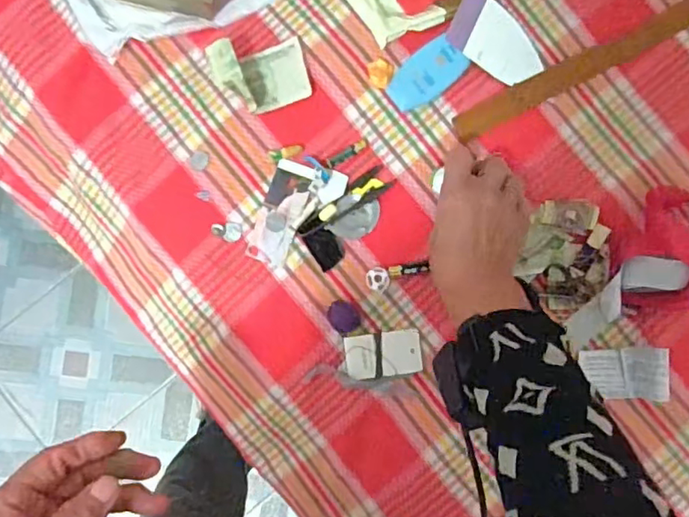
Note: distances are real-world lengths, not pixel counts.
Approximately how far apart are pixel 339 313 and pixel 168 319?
0.177 meters

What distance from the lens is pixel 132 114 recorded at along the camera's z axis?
23.50 inches

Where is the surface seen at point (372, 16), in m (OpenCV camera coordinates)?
(0.029, -0.235, 0.589)

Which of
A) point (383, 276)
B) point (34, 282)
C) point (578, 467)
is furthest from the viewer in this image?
point (34, 282)

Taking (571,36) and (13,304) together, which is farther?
(13,304)

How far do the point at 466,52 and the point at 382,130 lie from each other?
10.8 centimetres

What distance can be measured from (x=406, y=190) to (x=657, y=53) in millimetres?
293

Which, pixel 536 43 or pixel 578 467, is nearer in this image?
pixel 578 467

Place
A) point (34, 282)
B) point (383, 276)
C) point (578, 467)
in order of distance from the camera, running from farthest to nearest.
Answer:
1. point (34, 282)
2. point (383, 276)
3. point (578, 467)

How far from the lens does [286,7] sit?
0.607 m

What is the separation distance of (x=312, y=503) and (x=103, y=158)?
0.402 meters

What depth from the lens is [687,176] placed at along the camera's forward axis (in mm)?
579

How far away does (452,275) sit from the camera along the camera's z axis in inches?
19.02

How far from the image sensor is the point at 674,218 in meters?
0.555

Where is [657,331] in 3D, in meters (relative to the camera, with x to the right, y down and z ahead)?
(0.309, 0.073, 0.566)

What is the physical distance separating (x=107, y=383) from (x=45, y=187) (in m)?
0.717

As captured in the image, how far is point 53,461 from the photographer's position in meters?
0.384

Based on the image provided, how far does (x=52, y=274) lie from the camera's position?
1271 millimetres

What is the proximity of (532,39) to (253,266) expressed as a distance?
354 millimetres

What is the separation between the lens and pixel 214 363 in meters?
0.603

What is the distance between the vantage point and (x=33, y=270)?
1277 millimetres

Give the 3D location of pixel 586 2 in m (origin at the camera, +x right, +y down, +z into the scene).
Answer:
(0.245, -0.257, 0.595)

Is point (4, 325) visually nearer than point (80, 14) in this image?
No
